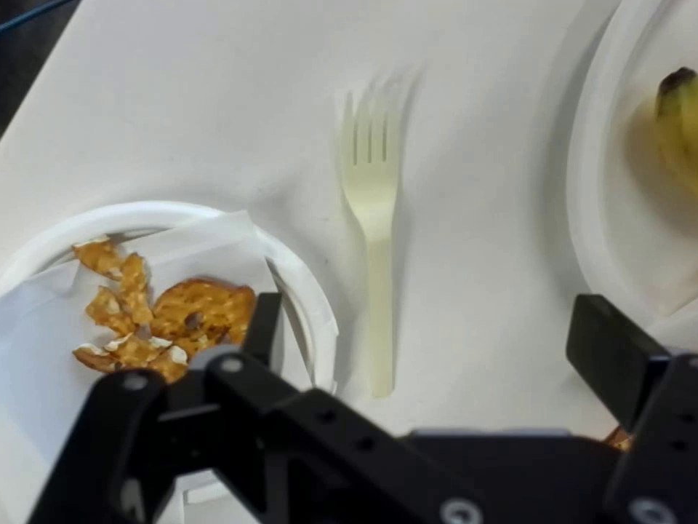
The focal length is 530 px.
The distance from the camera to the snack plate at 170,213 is 20.2 cm.
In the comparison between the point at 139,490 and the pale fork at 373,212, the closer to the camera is the point at 139,490.
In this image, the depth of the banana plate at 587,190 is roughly 22.7 cm.
